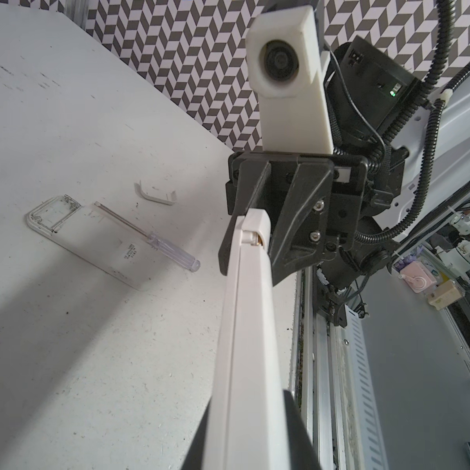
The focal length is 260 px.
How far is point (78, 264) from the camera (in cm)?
26.6
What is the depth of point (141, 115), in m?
0.514
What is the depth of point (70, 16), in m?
0.611
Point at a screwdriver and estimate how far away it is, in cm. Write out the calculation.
Pixel: (183, 258)
Opposite edges: (98, 202), (198, 268)
Size in pixels = √((198 − 98)² + (268 − 202)²) = 120 px
Actual size ≈ 14.7 cm
Distance = focal length × actual size / size in pixels = 260 × 14.7 / 120 = 31.9 cm
